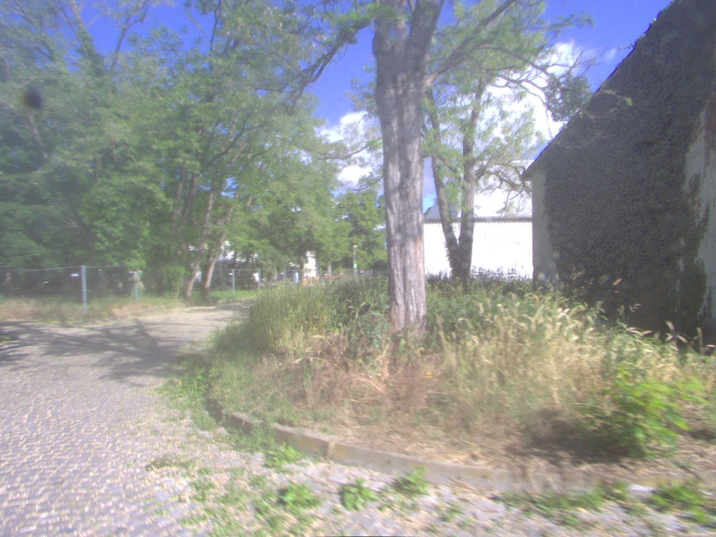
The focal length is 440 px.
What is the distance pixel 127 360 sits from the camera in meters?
8.55

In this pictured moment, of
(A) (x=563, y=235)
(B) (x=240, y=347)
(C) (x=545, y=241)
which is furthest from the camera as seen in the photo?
(C) (x=545, y=241)

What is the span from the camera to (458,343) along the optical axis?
502 centimetres

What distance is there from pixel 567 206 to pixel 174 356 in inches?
409

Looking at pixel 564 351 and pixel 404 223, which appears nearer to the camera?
pixel 564 351

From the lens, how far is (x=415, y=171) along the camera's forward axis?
5000mm

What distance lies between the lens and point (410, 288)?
5195 mm

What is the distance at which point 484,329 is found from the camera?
509 centimetres

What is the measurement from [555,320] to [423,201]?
1895 millimetres

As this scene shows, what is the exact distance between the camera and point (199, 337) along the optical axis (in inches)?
459

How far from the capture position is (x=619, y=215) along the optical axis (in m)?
8.50

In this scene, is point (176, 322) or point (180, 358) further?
point (176, 322)

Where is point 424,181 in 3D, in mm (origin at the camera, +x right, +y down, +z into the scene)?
(762, -966, 5075)

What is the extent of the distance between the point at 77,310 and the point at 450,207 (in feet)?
48.8

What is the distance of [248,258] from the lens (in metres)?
37.2

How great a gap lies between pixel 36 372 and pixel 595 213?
36.8 feet

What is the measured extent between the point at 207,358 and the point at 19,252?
101ft

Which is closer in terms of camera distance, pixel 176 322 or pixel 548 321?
pixel 548 321

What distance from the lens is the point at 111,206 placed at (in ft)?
67.3

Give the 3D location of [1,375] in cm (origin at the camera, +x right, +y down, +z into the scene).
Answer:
(-568, 163, 706)

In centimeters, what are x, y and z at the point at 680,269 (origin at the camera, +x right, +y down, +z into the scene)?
(533, 1, 718)

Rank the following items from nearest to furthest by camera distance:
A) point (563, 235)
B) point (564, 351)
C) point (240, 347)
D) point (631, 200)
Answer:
1. point (564, 351)
2. point (240, 347)
3. point (631, 200)
4. point (563, 235)

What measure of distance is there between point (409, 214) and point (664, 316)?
556 cm
